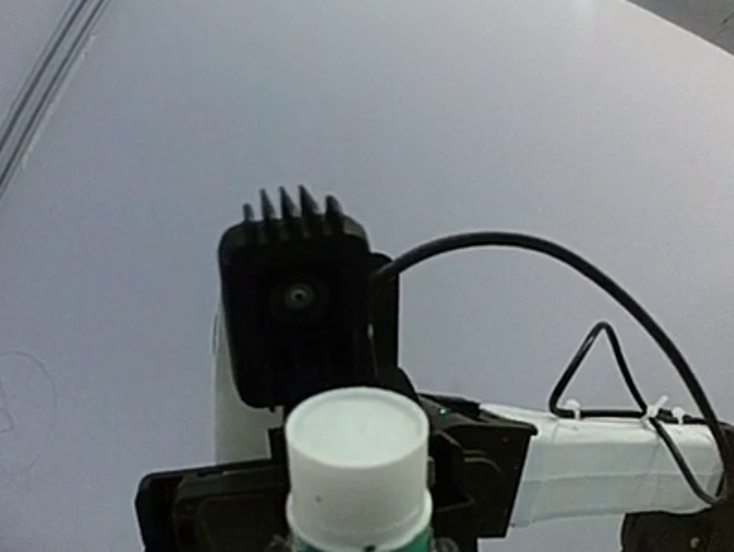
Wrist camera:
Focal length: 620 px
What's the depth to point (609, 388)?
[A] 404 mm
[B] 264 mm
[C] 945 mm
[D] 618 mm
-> D
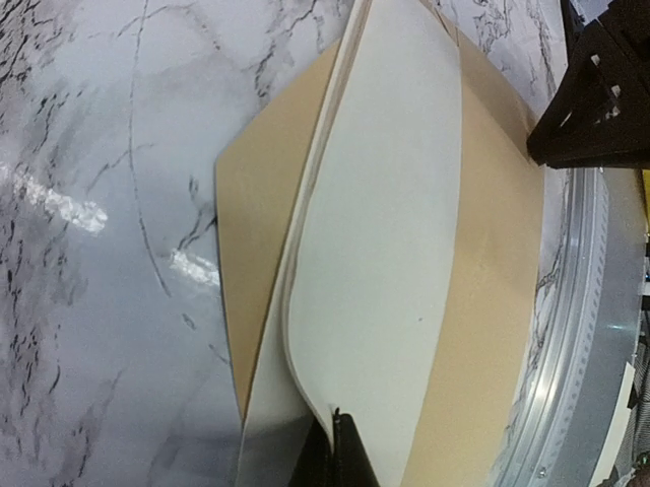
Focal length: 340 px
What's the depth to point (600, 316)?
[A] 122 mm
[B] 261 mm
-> B
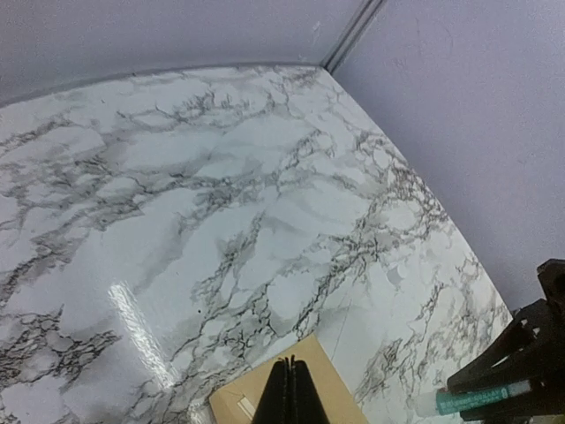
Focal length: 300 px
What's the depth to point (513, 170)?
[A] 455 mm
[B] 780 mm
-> A
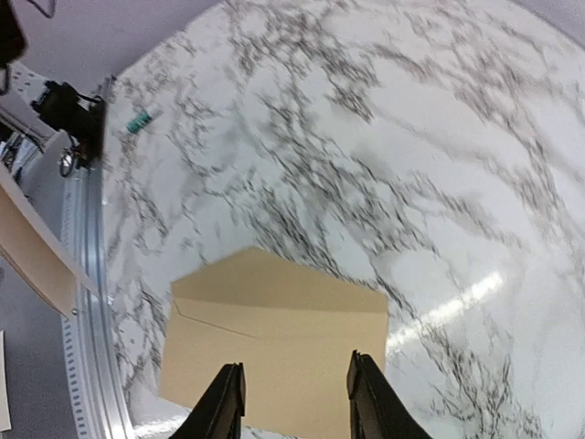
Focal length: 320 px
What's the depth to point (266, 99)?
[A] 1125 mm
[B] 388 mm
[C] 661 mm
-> B
